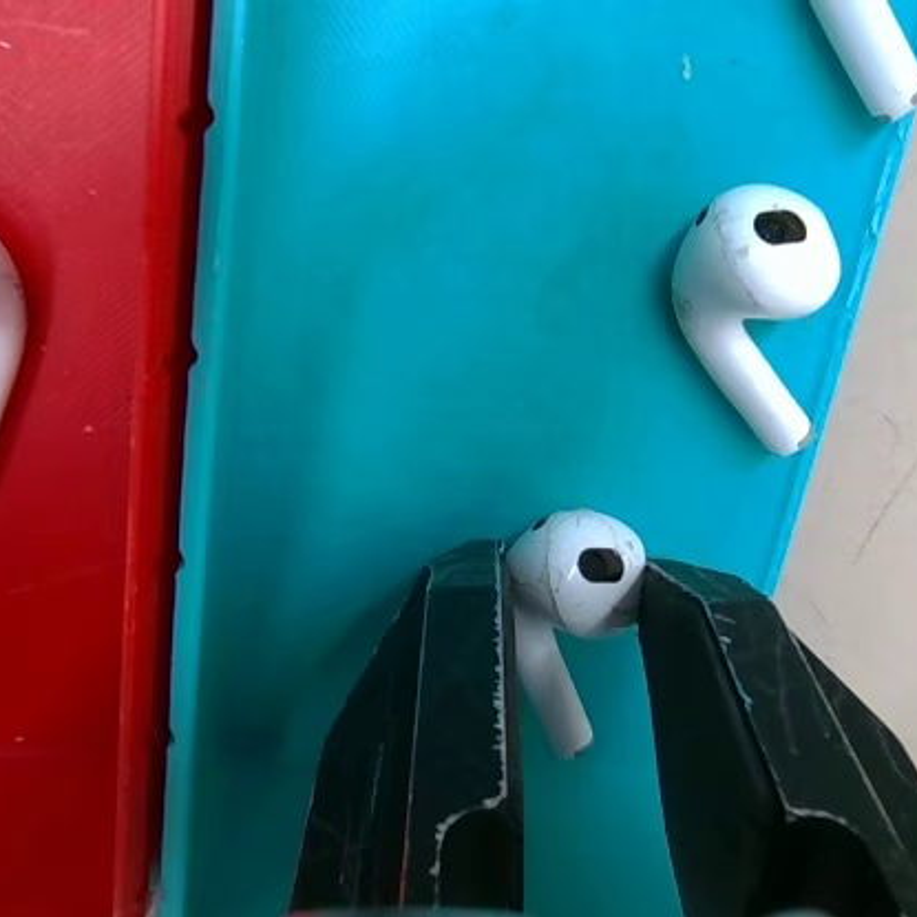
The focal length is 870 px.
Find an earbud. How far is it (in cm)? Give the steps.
Pixel: (756, 259)
Endpoints: (733, 403), (772, 186)
Span in pixels = √((772 - 733)² + (403 - 186)²) = 220 px
Physical span ≈ 2.3 cm
Distance from the camera = focal length · physical span / span in pixels = 870 · 2.3 / 220 = 9.1 cm
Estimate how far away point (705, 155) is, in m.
0.092
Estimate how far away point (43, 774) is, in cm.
9.3
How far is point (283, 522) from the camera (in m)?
0.092
